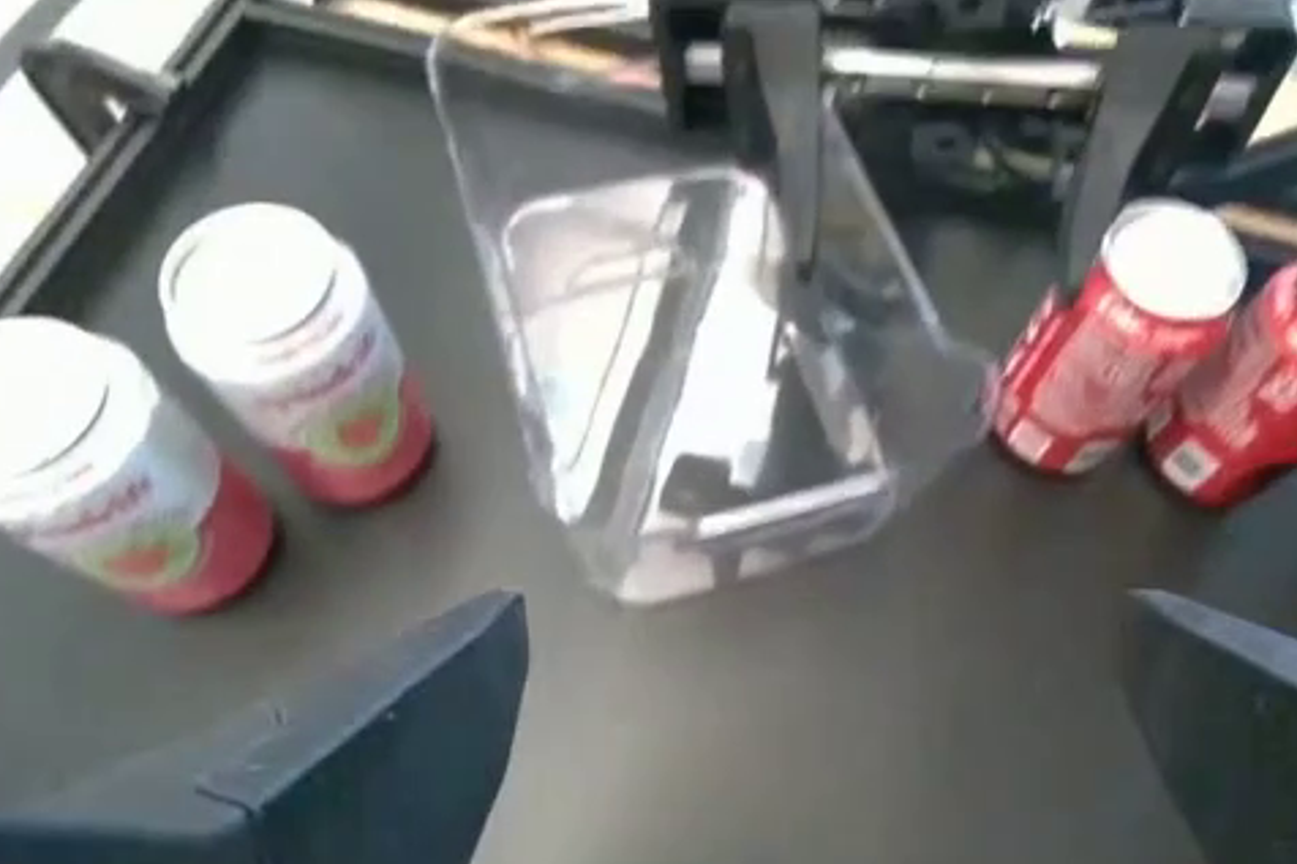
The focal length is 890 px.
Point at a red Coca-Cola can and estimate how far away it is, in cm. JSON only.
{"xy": [1107, 350], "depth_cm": 32.0}
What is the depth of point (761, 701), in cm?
35.8
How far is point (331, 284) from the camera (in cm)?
29.7
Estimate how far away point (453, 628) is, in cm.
9.3
